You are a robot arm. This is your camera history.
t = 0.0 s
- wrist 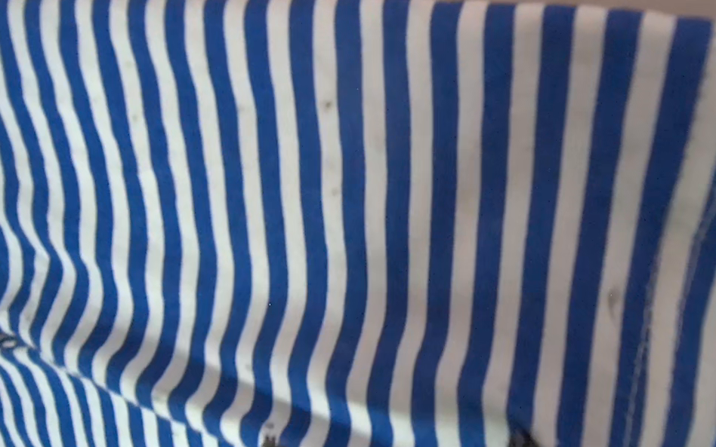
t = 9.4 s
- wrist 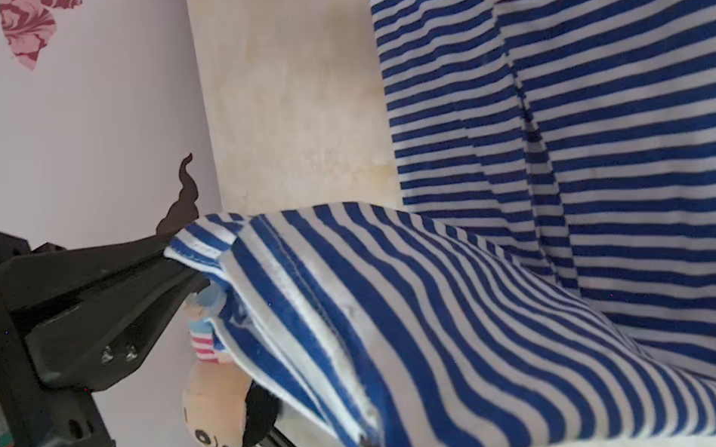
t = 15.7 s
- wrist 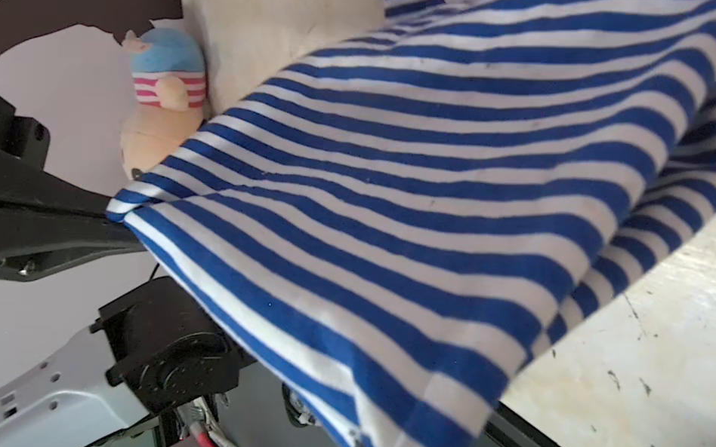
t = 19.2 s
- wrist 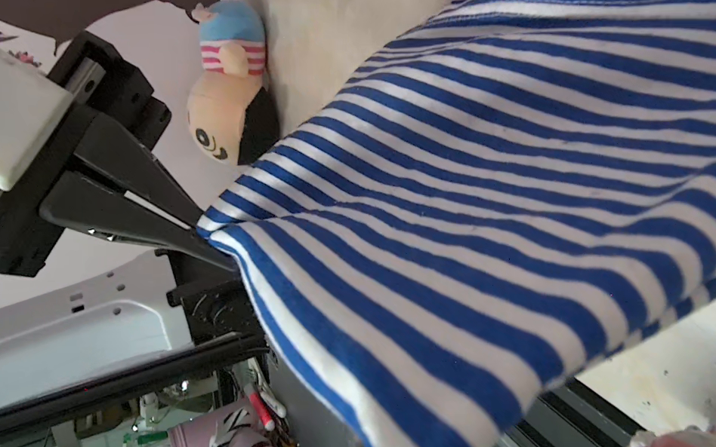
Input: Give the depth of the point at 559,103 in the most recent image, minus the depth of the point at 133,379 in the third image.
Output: -234mm
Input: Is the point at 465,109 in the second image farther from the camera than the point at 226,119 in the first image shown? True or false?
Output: True
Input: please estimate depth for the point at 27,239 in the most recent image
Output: Roughly 228mm
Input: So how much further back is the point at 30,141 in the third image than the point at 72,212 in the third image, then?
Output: Roughly 35mm
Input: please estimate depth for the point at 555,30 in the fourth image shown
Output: Roughly 174mm
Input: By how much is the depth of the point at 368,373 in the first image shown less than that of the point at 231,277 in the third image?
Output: 22mm
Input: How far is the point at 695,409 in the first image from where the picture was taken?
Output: Roughly 94mm
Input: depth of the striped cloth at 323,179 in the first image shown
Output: Roughly 108mm
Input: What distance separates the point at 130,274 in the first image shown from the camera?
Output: Roughly 136mm
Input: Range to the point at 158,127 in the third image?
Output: Roughly 544mm
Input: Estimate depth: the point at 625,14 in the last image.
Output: Roughly 159mm
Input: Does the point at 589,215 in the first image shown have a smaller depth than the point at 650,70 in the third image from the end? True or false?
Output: True
